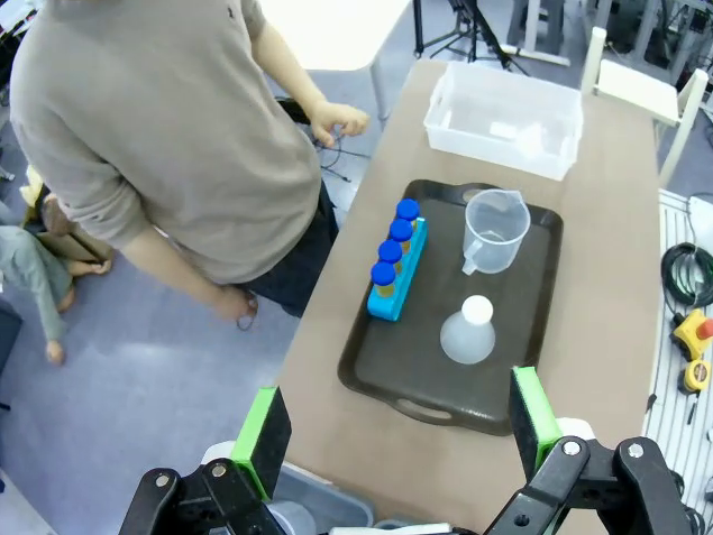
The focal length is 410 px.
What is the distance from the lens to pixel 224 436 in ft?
4.976

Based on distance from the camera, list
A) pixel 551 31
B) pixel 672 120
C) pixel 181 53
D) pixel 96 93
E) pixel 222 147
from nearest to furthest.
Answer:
pixel 96 93 → pixel 181 53 → pixel 222 147 → pixel 672 120 → pixel 551 31

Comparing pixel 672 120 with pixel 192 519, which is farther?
pixel 672 120

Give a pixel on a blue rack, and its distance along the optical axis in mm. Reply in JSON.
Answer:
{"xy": [399, 271], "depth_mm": 617}

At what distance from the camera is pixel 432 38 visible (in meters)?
2.240

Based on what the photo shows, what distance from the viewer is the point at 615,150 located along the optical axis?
714 millimetres

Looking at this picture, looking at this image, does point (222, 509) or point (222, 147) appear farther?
point (222, 147)

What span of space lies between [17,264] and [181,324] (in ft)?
3.176

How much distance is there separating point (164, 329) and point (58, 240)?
0.764 m

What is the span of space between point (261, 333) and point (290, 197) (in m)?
1.114

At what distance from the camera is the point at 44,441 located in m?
1.614

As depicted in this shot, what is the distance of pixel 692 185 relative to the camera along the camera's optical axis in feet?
5.196

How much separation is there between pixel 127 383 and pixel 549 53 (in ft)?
9.572

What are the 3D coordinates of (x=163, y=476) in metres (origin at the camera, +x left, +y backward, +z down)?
(0.049, -0.085, 0.052)

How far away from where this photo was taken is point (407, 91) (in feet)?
2.830

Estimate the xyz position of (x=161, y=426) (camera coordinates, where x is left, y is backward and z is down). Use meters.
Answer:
(0.868, -1.571, 0.703)

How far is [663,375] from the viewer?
0.637m

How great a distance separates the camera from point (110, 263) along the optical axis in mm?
1956
